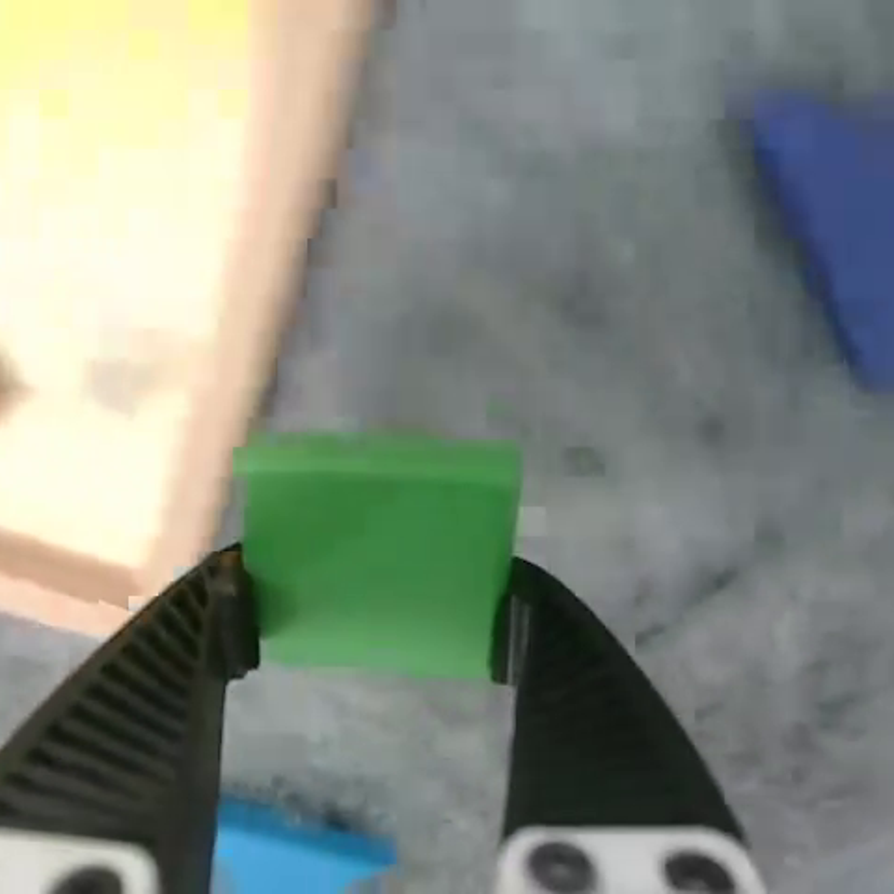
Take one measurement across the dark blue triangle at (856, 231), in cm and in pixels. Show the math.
True span: about 4.0 cm
Edges: (856, 110), (856, 373)
Span in the image = 373 - 110 = 263 px
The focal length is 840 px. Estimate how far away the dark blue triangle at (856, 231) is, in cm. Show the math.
Depth = focal length * true span / span in the image = 840 * 4.0 / 263 = 12.8 cm
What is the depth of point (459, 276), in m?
0.134
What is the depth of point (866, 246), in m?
0.124
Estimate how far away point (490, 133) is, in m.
0.124
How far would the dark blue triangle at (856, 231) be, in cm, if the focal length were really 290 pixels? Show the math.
Depth = focal length * true span / span in the image = 290 * 4.0 / 263 = 4.4 cm
